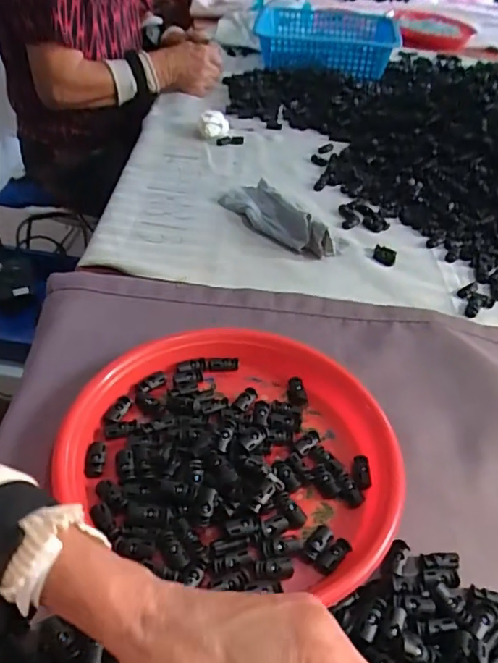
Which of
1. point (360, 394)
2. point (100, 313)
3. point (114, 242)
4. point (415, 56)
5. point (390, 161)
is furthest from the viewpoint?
point (415, 56)

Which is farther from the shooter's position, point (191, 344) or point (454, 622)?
point (191, 344)

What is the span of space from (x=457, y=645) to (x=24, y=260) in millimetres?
937

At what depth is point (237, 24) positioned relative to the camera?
1.20 meters

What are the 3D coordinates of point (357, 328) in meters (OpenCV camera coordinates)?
(0.114, -0.003, 0.558)

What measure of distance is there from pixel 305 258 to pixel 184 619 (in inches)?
19.47

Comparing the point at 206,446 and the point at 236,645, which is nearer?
the point at 236,645

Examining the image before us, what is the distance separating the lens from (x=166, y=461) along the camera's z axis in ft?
1.33

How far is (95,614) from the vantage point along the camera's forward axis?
216 mm

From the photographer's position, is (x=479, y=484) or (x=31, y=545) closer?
(x=31, y=545)

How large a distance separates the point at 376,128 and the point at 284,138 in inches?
6.02

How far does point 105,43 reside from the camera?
97.7 cm

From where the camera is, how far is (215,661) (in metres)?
0.20

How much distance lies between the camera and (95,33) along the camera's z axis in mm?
948

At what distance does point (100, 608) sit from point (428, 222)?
0.65 meters

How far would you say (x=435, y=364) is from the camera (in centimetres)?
51.1

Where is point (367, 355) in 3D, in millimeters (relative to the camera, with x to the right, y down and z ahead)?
(116, 23, 522)

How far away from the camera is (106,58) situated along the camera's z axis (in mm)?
1003

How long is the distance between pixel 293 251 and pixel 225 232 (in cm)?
9.3

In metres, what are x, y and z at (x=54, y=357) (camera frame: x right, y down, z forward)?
(-0.183, 0.025, 0.506)

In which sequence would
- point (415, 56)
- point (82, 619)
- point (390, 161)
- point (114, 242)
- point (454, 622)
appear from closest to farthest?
point (82, 619), point (454, 622), point (114, 242), point (390, 161), point (415, 56)

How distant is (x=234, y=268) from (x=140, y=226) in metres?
0.14

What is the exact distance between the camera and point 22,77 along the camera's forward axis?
957 mm
